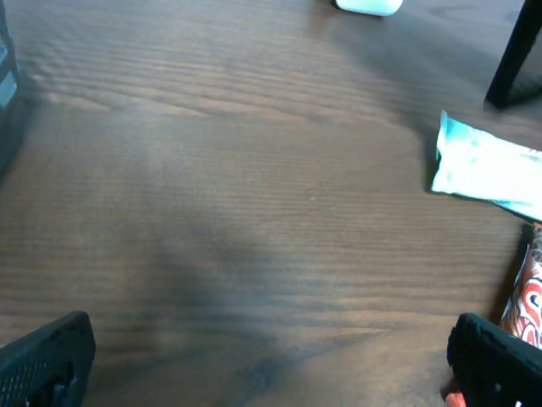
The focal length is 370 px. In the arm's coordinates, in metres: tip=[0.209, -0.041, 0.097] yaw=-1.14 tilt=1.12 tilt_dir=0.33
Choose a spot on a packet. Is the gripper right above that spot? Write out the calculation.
Packet: at (496, 171)
Going straight down, the gripper lands at: (222, 404)
Error right in the image ≈ 0.213 m
Error up in the image ≈ 0.176 m
Image right, in the arm's axes = (cos(yaw), sin(yaw)) = (cos(-1.14), sin(-1.14)) = (0.418, -0.909)
Image up, in the arm's axes = (-sin(yaw), cos(yaw)) = (0.909, 0.418)
Move = error right · image right + error up · image up = 0.213 · (0.418, -0.909) + 0.176 · (0.909, 0.418) = (0.249, -0.120) m
Target = tip + move = (0.209, -0.041) + (0.249, -0.120) = (0.458, -0.161) m
Length of the move = √(0.249² + (-0.120)²) = 0.276 m
Lined up (within 0.02 m)? 0.276 ≥ 0.02, so no
